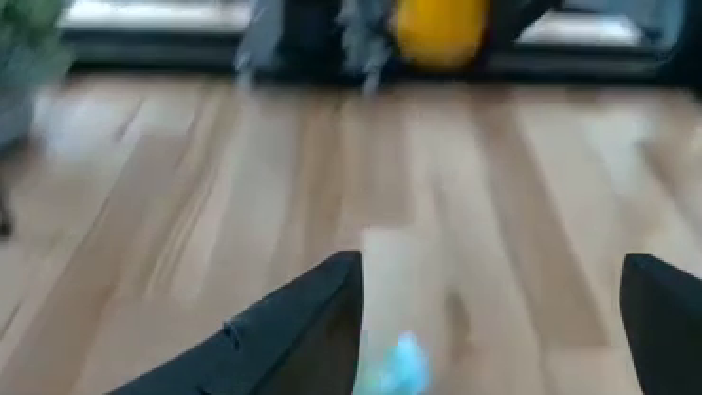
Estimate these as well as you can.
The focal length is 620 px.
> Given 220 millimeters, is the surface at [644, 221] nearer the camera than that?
no
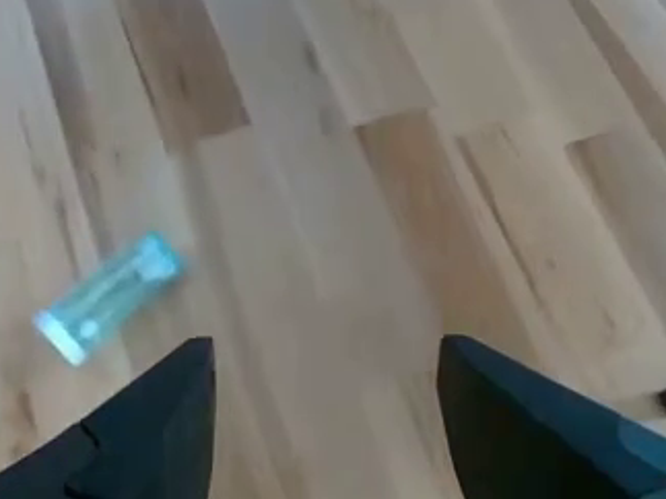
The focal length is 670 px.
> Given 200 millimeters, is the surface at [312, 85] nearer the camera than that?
no
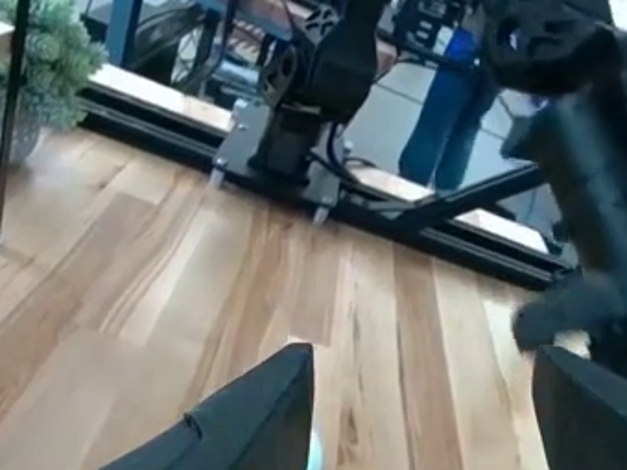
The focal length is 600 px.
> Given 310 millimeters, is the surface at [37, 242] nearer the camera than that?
no
